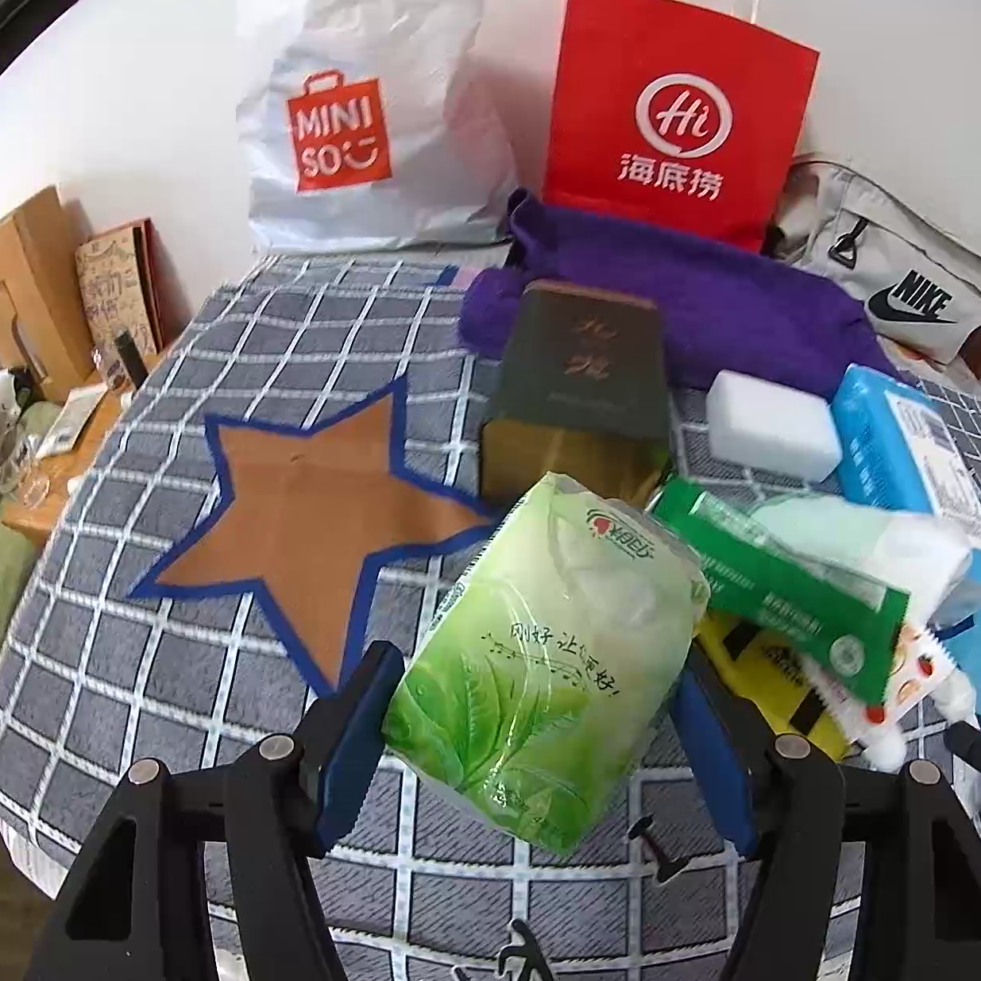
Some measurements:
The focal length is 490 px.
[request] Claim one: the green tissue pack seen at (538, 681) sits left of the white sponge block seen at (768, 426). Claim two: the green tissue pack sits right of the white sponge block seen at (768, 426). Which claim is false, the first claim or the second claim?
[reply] The second claim
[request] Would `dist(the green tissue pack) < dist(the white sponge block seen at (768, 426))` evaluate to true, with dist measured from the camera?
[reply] Yes
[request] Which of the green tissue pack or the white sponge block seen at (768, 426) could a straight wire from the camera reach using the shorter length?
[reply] The green tissue pack
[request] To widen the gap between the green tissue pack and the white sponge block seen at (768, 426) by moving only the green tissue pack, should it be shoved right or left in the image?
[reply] Left
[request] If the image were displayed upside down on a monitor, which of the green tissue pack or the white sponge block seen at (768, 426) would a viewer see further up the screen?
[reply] The green tissue pack
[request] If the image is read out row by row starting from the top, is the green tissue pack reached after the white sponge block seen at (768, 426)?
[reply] Yes
